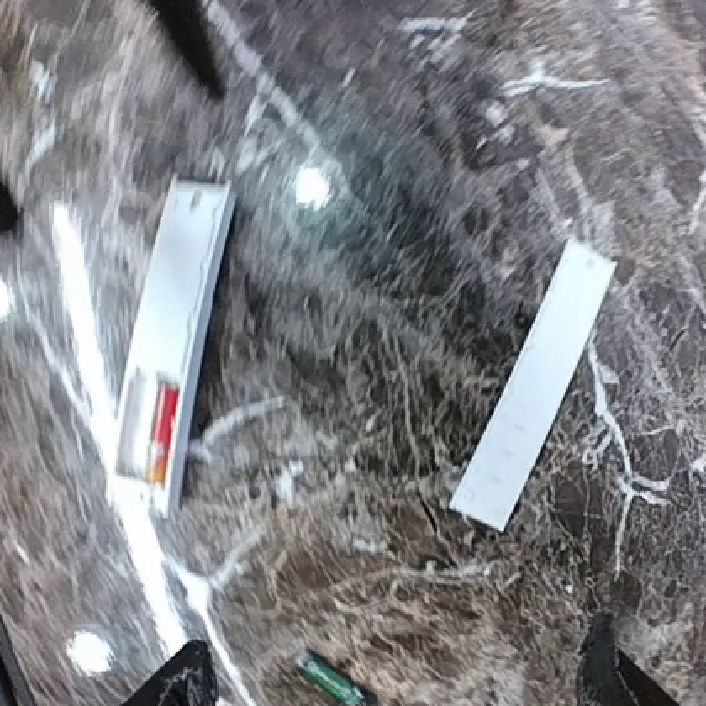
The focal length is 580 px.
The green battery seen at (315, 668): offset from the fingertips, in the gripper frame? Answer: 3.7 cm left, 13.4 cm down and 9.7 cm forward.
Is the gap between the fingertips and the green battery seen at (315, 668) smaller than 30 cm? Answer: Yep
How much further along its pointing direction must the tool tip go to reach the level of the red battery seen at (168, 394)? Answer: About 14.8 cm.
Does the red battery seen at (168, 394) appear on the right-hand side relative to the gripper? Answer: Nope
